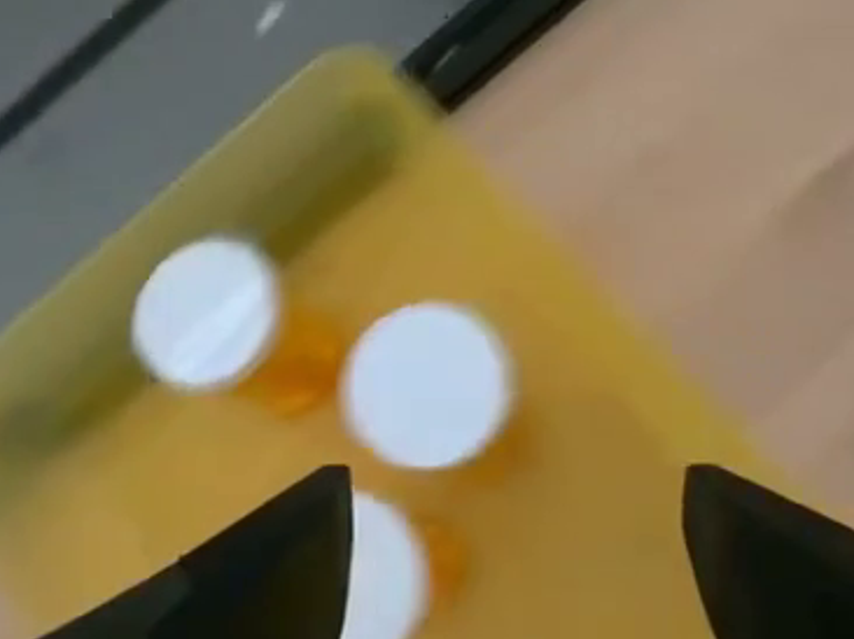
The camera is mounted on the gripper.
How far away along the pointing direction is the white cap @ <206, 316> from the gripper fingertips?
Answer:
110 mm
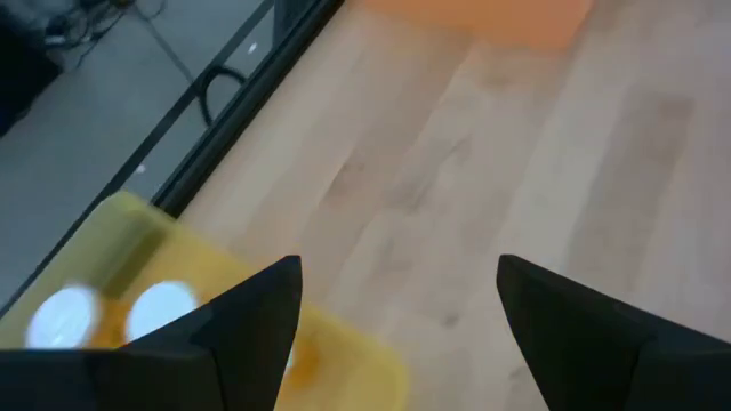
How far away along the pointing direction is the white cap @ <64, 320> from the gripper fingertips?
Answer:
95 mm
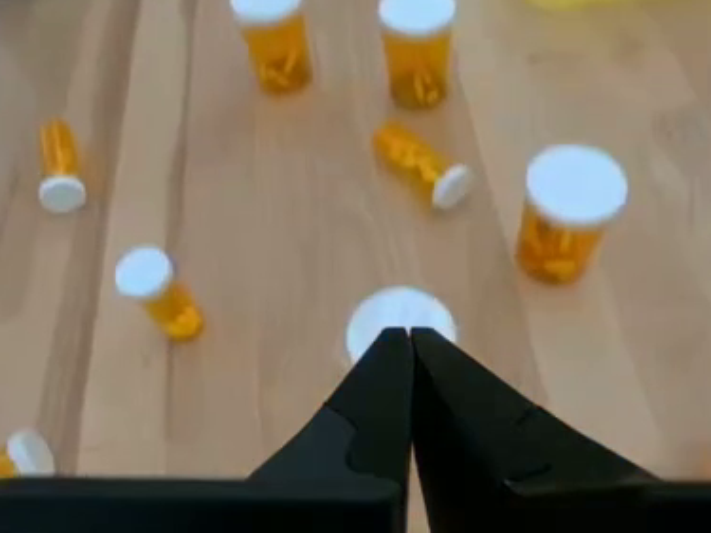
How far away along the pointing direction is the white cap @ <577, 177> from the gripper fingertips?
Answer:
179 mm
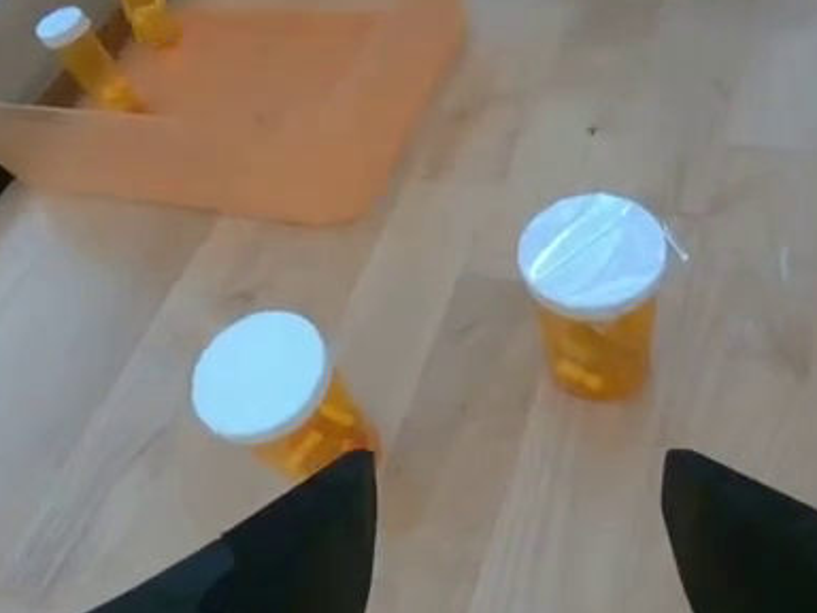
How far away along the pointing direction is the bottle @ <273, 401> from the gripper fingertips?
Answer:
94 mm
